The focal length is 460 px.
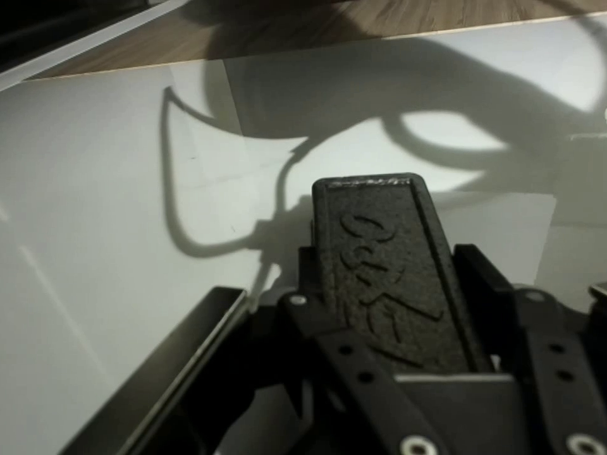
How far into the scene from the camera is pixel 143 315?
223 millimetres

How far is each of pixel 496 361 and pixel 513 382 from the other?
0.134 feet

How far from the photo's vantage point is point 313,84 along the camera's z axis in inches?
17.95

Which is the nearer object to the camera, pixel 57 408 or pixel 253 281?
pixel 57 408

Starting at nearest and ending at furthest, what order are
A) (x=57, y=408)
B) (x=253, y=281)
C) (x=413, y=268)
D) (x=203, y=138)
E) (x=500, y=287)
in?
(x=500, y=287) < (x=413, y=268) < (x=57, y=408) < (x=253, y=281) < (x=203, y=138)

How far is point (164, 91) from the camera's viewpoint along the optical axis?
1.778ft

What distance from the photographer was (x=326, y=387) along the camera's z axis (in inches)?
3.57

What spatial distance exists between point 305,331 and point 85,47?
0.992m

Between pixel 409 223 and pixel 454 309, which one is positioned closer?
pixel 454 309

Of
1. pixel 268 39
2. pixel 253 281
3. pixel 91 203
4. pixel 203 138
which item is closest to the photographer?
pixel 253 281

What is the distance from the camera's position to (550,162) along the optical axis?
266 mm

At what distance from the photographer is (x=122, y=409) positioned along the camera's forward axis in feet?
0.278

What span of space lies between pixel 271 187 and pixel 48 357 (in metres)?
0.158

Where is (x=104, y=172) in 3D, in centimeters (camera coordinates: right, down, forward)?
(-16.1, -4.5, 37.9)

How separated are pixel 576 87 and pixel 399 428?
14.03 inches

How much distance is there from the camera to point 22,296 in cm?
25.7

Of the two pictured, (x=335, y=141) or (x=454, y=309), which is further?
(x=335, y=141)

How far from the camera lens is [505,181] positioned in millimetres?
257

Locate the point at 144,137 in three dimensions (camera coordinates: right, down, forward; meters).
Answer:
(-0.146, -0.083, 0.428)

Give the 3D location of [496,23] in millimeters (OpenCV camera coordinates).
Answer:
(217, -231, 521)

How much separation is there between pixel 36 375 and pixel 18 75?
30.44 inches

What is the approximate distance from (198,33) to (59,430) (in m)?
0.761

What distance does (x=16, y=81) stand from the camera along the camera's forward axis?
2.460ft
